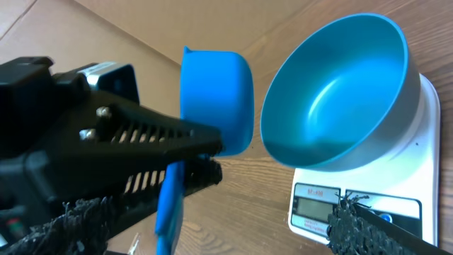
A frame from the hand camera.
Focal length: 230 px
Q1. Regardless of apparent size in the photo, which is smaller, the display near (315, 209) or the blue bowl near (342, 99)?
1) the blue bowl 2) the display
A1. 2

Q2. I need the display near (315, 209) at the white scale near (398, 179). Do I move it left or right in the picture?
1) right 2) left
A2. 1

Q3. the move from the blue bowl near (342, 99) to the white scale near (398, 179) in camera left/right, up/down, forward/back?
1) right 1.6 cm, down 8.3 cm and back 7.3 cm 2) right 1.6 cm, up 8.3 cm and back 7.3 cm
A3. 1

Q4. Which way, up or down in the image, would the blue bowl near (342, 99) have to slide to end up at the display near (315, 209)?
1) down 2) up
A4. 1

